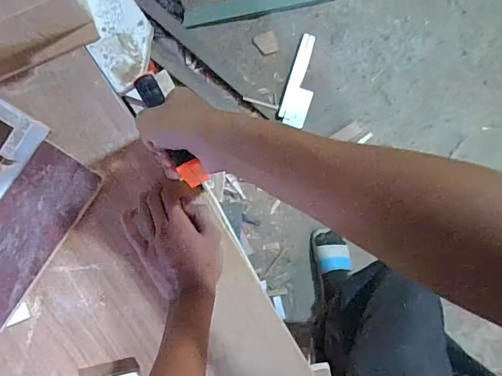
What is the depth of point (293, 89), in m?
1.26
